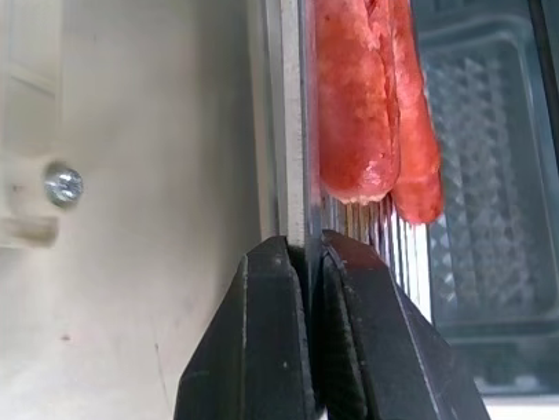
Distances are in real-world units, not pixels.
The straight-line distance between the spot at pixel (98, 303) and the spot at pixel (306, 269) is 0.15m.
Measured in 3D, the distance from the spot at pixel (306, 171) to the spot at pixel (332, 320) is 0.03m.
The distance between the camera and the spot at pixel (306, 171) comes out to 0.09m.
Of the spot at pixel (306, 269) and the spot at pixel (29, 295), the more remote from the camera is the spot at pixel (29, 295).
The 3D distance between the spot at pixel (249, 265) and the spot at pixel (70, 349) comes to 0.15m.
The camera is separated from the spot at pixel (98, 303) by 0.22m.
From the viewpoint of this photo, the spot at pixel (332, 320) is 0.07m away.
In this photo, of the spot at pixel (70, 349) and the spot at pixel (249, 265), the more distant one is the spot at pixel (70, 349).
